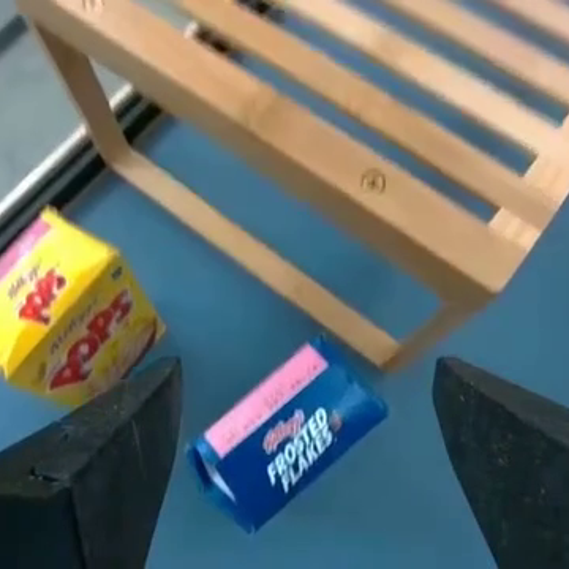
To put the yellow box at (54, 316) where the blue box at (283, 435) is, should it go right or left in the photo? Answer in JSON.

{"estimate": "right"}

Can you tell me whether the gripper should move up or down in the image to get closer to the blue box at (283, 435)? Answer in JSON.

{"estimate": "down"}

